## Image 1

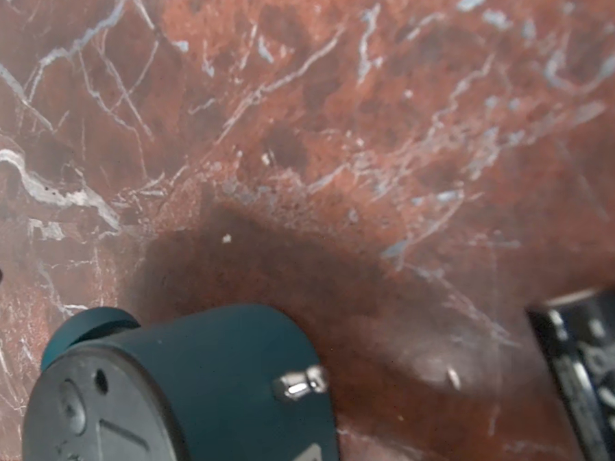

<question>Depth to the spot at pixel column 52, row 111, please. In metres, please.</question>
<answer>0.187 metres</answer>
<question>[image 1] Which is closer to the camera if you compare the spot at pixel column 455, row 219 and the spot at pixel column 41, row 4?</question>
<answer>the spot at pixel column 455, row 219</answer>
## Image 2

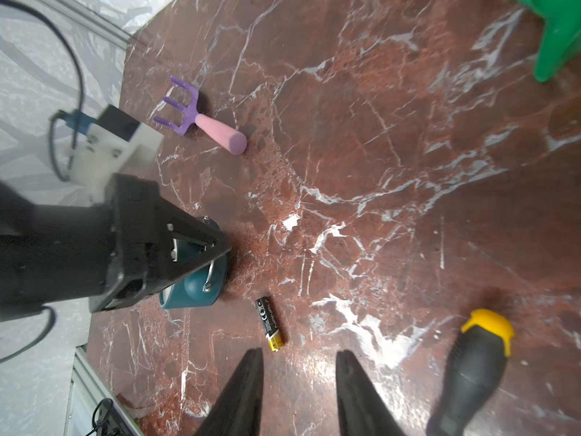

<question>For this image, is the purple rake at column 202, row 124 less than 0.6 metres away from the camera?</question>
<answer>yes</answer>
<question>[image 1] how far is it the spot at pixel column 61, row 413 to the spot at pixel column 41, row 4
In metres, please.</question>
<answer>0.164 metres</answer>
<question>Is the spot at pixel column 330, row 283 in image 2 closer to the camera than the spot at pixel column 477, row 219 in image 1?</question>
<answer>no</answer>
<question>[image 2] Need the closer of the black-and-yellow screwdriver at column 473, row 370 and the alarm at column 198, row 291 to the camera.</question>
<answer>the black-and-yellow screwdriver</answer>
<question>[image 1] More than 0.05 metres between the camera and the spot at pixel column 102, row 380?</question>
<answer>yes</answer>
